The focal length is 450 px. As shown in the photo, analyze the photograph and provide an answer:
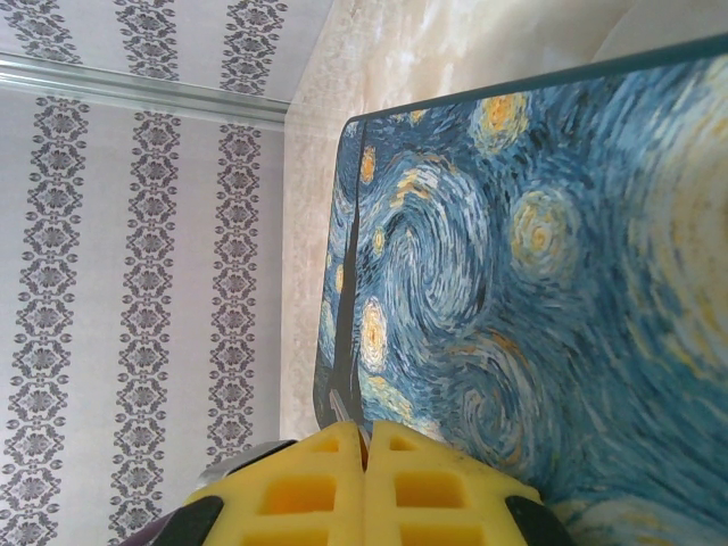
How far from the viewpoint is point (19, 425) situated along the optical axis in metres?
0.623

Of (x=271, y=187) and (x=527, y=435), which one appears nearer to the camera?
(x=527, y=435)

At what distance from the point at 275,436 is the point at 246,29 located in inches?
24.24

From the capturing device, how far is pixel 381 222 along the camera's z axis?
134 mm

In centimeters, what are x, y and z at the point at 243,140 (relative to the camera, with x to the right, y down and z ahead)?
(-21.0, -24.0, 77.9)

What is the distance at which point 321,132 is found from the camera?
0.512 meters

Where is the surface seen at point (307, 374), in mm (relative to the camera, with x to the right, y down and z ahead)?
(-67, 115, 533)

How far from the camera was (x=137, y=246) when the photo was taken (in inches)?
27.63

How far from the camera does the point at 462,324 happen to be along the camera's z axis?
0.094 m

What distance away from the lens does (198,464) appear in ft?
2.295

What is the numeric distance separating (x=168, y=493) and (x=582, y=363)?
767 millimetres

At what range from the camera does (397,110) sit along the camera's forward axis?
12.5cm

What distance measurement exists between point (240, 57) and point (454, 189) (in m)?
0.663

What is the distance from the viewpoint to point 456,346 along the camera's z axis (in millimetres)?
96

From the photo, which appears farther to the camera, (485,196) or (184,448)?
(184,448)

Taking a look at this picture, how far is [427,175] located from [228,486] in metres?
0.078

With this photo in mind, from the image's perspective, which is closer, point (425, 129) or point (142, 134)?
point (425, 129)

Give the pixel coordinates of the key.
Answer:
(340, 406)
